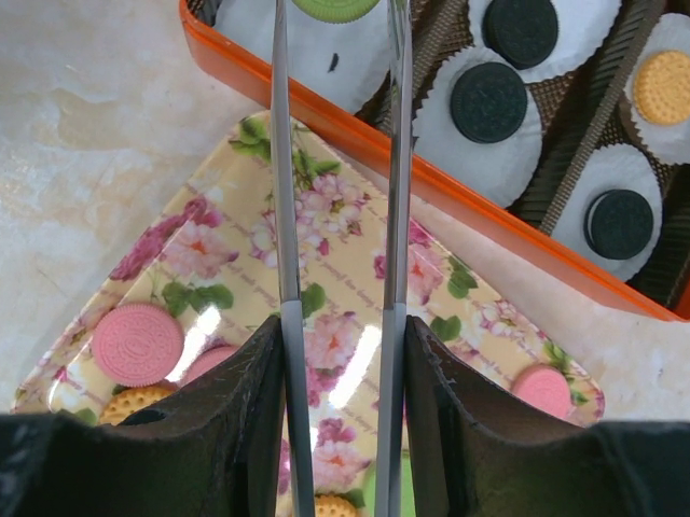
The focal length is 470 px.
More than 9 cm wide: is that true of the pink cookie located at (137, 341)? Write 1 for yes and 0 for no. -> 0
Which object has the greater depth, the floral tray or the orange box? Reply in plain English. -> The more distant is the floral tray.
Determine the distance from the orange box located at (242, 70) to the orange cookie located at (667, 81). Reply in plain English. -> About 27.3 cm, straight-line.
